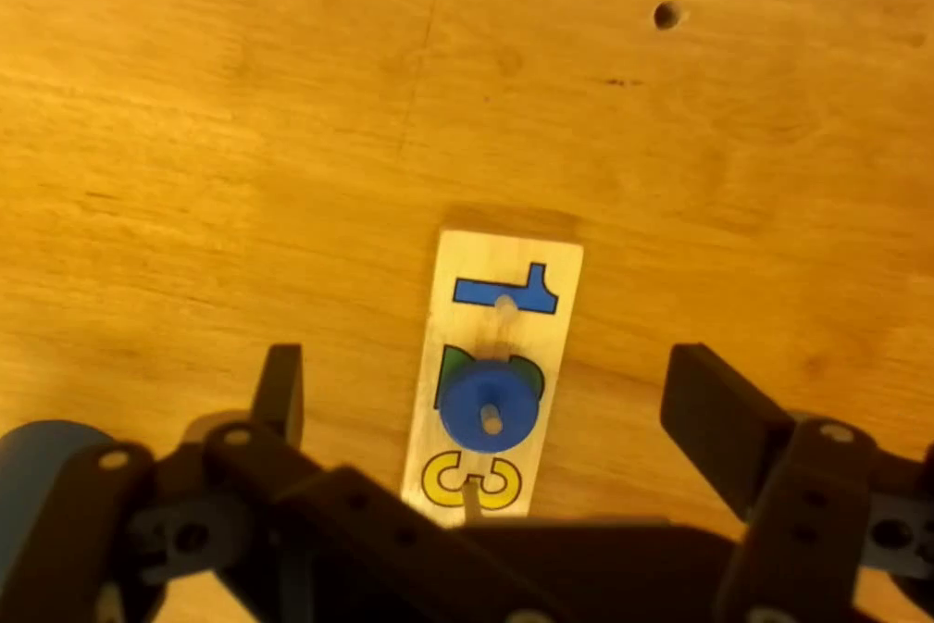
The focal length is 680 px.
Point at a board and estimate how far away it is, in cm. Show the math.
Pixel: (454, 326)
Edge pixels: (420, 366), (556, 386)
Span in pixels = sqrt((556 - 420)**2 + (386 - 366)**2) = 137 px
Real span ~ 5.4 cm
Distance from the camera = focal length * real span / span in pixels = 680 * 5.4 / 137 = 26.8 cm
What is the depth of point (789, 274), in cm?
25.9
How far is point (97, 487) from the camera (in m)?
0.099
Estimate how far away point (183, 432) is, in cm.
29.0
